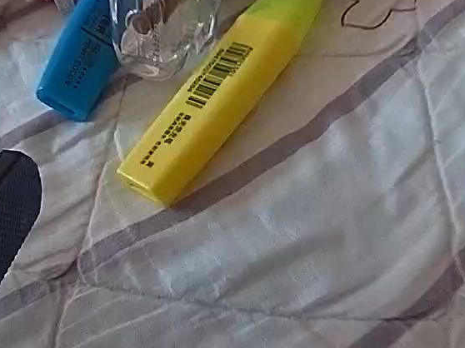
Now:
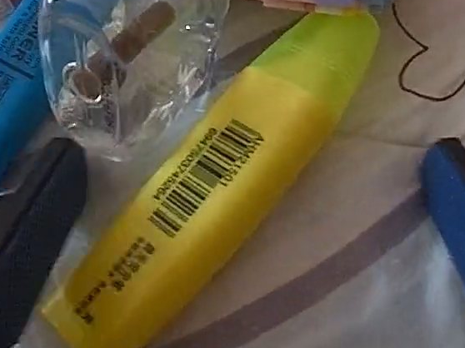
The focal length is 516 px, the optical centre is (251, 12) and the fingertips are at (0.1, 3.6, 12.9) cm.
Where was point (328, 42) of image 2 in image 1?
out of view
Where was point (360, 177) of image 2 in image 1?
[318, 77]
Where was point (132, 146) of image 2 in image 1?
[169, 71]
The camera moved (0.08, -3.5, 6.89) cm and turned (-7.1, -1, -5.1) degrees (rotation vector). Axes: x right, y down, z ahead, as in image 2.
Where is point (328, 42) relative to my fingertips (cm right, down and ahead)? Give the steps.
Match in image 1: out of view, so can't triangulate
Depth ≈ 11.5 cm
Right of the camera = (x - centre x) · depth / focal length = (328 - 251) · 11.5 / 516 = 1.7 cm
Down from the camera = (y - centre y) · depth / focal length = (42 - 12) · 11.5 / 516 = 0.7 cm
Offset = (right, down, depth) - fingertips = (1.7, 0.7, 11.5) - (0.1, 3.6, 12.9) = (1.6, -2.9, -1.4) cm
Would closing now pinch that exact spot? no
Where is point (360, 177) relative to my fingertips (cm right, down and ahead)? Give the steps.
Match in image 1: (318, 77)
Lens distortion: significant, but it mostly cancels in the depth
With the camera's turn undone = (318, 77) rotated by (7.1, 1, 5.1) degrees = (323, 19)
Disparity in y = 19 - 177 = -158 px
Pixels from centre = 19 - 12 = 7 px
Depth = (focal length · move down - pixels from centre · move ahead) / disparity = (516 · (-3.5) - 7 · 6.89) / (-158) = (-1806 - 48.23) / (-158) = -1854.23 / (-158) = 11.7 cm
Right of the camera ≈ 2.6 cm
Down from the camera ≈ 4.0 cm
Offset = (right, down, depth) - fingertips = (2.6, 4.0, 11.7) - (0.1, 3.6, 12.9) = (2.5, 0.4, -1.2) cm
Would closing now pinch that exact spot? maybe
